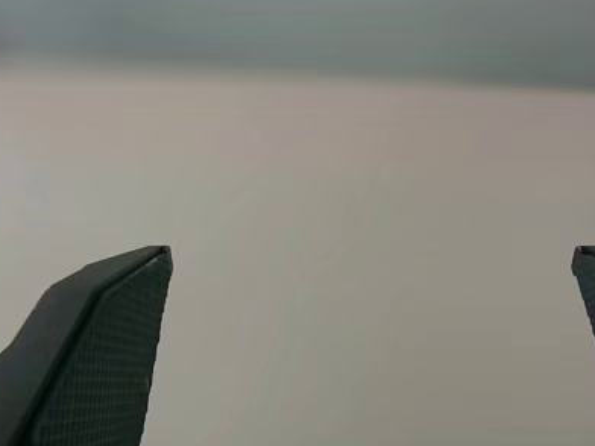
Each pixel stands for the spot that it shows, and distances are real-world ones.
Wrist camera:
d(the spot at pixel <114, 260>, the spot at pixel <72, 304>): 1.9 centimeters
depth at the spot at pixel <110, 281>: 8.0 centimeters
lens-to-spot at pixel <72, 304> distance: 7.3 centimeters
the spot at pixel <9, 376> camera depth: 6.4 centimeters
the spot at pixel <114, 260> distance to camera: 9.2 centimeters
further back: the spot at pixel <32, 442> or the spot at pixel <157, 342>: the spot at pixel <157, 342>
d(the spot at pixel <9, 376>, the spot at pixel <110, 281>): 1.9 centimeters
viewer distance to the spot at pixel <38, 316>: 7.2 centimeters
